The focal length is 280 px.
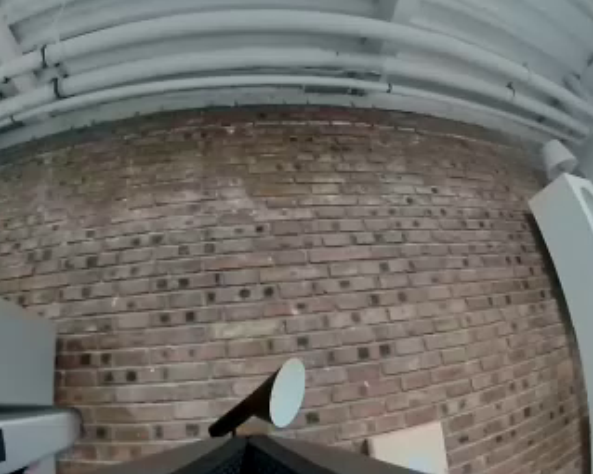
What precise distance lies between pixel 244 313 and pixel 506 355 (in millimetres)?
1032

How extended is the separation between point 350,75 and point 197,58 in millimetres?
703

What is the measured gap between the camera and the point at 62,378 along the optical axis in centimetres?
63.0

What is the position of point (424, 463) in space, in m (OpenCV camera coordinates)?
(0.409, 0.643, 0.641)

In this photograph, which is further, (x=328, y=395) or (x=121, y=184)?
(x=121, y=184)

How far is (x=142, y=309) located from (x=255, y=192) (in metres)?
0.600

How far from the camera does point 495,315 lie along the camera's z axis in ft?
3.331

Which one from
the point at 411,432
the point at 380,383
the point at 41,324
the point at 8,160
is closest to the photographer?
the point at 41,324

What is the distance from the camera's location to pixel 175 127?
122.3cm

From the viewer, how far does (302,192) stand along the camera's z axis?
1.131 m

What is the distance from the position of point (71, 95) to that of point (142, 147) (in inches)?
16.68

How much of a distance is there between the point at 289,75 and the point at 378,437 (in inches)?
56.85

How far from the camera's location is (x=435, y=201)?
1.243m

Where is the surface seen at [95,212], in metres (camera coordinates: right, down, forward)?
(-0.768, -0.124, 0.943)

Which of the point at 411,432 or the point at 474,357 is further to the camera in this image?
the point at 474,357

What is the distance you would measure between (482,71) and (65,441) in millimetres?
2069

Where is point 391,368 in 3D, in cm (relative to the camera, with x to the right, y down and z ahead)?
(32.2, 41.8, 84.2)

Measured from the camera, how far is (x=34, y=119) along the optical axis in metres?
1.133

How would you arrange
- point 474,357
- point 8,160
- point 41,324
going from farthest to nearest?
1. point 8,160
2. point 474,357
3. point 41,324

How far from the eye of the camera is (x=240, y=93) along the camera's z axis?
1409mm

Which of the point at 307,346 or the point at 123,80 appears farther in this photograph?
the point at 123,80

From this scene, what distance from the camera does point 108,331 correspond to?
738 mm

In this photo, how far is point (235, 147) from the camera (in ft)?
3.937
